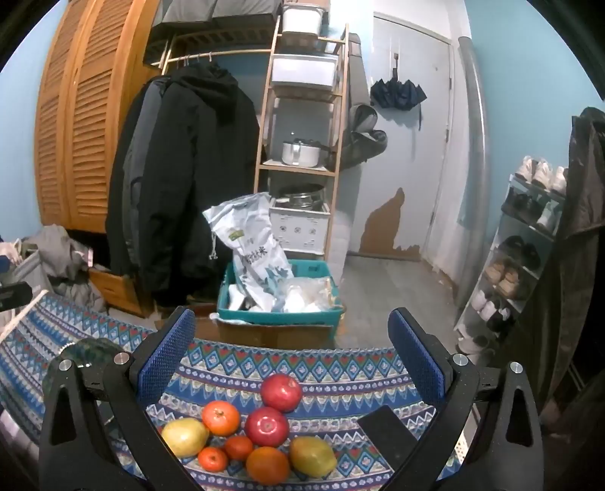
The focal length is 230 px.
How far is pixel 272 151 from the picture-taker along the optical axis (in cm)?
101.6

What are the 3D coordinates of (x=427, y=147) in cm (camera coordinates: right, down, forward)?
(100.7, -72.4, 141.6)

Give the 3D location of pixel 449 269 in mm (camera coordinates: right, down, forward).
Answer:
(1193, 191, 1479)

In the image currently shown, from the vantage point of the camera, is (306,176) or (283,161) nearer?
(283,161)

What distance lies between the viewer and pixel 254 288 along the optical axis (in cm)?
67.7

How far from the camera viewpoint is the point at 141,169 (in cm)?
57.1

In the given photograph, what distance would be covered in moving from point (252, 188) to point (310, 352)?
61.6cm

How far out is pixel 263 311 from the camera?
63.9 cm

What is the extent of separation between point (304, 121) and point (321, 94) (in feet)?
0.687

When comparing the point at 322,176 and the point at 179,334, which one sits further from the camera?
the point at 322,176

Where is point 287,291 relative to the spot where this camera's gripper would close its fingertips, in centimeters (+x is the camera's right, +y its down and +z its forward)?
(-1.7, 10.0, 53.9)

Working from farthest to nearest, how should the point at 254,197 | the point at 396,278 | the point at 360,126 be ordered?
the point at 396,278, the point at 360,126, the point at 254,197

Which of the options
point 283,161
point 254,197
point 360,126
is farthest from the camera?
point 283,161

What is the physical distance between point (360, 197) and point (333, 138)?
0.712 m

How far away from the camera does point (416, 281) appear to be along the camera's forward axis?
1494 millimetres

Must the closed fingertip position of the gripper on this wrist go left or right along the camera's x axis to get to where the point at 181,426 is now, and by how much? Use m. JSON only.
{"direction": "left", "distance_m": 0.156}

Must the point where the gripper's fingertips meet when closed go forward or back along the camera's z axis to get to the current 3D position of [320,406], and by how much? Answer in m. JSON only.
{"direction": "forward", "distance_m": 0.224}

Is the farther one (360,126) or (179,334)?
(360,126)

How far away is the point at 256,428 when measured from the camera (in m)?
0.263

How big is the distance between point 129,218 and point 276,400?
26.26 inches

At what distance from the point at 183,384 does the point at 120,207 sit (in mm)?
593

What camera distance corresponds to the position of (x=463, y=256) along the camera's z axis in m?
1.345

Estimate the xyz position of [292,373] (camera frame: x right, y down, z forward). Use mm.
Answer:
(1, 253, 406)

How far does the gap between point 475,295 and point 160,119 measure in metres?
1.509

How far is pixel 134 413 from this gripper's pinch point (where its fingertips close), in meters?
0.100

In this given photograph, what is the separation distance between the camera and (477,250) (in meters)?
1.101

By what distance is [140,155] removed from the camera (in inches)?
22.12
